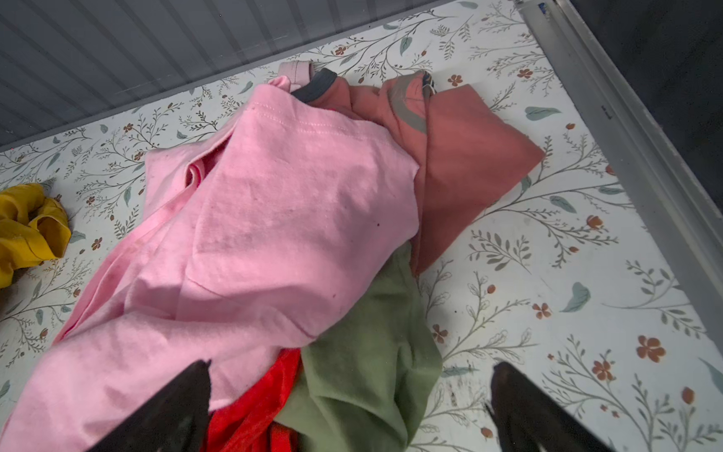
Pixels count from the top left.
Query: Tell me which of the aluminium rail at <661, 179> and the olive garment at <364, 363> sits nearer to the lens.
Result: the olive garment
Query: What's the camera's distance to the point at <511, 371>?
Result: about 9.1 cm
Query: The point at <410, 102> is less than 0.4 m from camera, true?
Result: yes
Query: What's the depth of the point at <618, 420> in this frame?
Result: about 20.4 cm
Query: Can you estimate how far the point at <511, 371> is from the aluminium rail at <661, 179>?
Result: about 30.6 cm
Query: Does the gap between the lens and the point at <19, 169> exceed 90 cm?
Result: no
